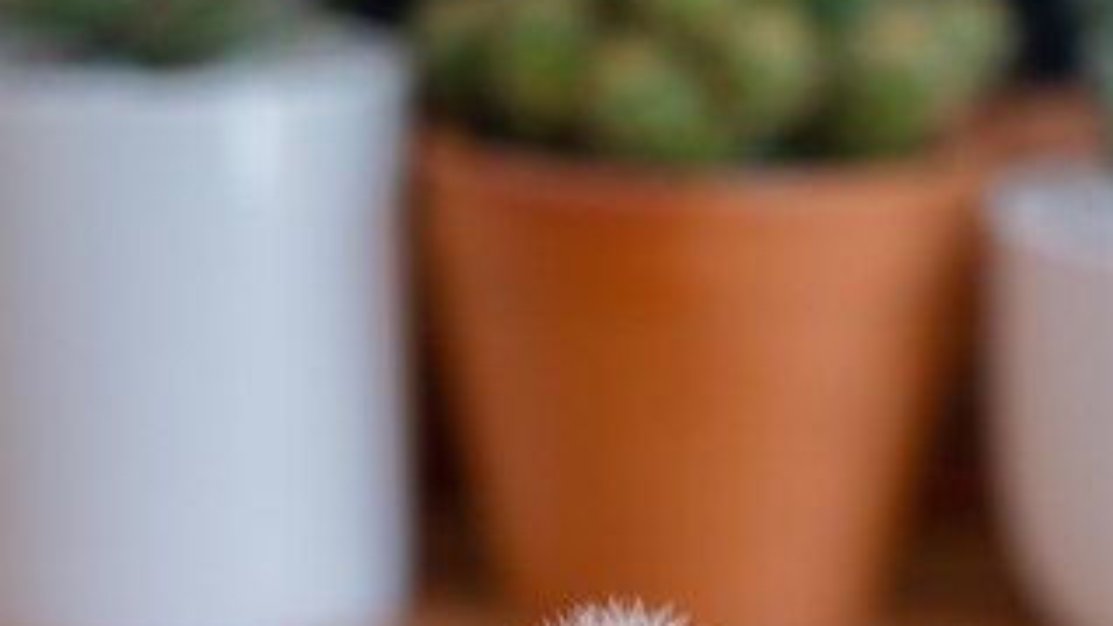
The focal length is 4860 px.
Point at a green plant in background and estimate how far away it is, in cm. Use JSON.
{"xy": [715, 8], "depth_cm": 76.6}
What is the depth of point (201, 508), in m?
0.801
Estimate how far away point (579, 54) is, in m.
0.787
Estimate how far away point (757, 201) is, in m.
0.774
